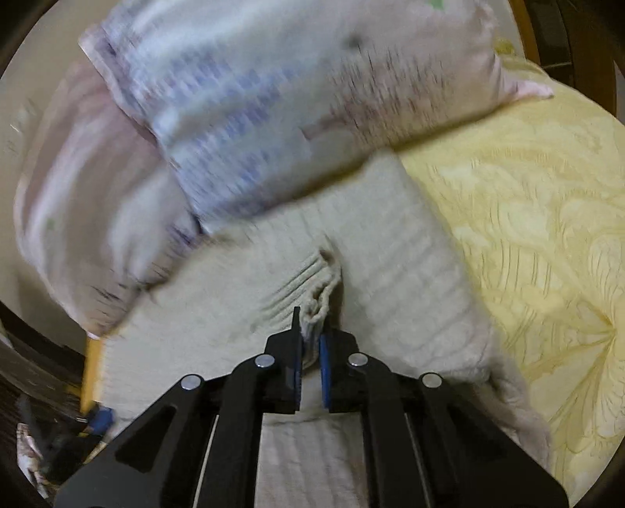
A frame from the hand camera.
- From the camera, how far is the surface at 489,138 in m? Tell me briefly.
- Around 0.151 m.
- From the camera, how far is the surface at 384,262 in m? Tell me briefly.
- Around 0.123 m.
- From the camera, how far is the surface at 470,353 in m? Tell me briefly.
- Around 0.072 m.
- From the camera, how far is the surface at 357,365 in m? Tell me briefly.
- Around 0.076 m.
